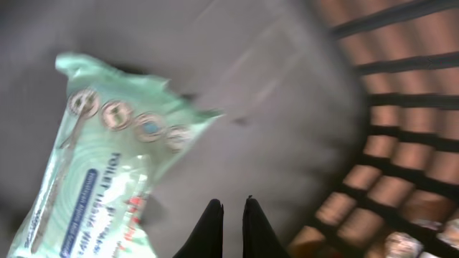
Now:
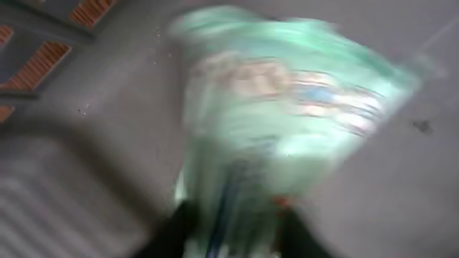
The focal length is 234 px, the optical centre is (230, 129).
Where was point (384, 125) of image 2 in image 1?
[217, 124]
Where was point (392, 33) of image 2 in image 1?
[210, 60]
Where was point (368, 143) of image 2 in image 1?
[209, 138]
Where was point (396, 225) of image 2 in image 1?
[239, 190]
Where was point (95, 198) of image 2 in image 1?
out of view
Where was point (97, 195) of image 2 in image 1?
out of view
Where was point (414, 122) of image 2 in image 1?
[236, 120]
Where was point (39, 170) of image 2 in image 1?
out of view
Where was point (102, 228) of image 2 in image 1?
out of view
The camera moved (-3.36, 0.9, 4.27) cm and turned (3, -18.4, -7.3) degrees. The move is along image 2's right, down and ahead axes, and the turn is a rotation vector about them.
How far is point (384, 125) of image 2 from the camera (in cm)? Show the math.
Same point in image 1: (217, 124)
Lens distortion: small
Without the rotation = (217, 124) rotated by (-3, 18.4, 7.3) degrees = (293, 140)
Parallax in x = 293 - 384 = -91 px
Pixels from centre = 293 - 230 = 63 px
Depth = (focal length · move right - pixels from centre · move ahead) / parallax = (234 · (-3.36) - 63 · 4.27) / (-91) = (-786.24 - 269.01) / (-91) = -1055.25 / (-91) = 11.6 cm
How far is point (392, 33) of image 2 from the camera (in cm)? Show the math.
Same point in image 1: (210, 60)
Lens distortion: small
Without the rotation = (210, 60) rotated by (-3, 18.4, 7.3) degrees = (294, 74)
Parallax in x = 294 - 392 = -98 px
Pixels from centre = 294 - 230 = 64 px
Depth = (focal length · move right - pixels from centre · move ahead) / parallax = (234 · (-3.36) - 64 · 4.27) / (-98) = (-786.24 - 273.28) / (-98) = -1059.52 / (-98) = 10.8 cm
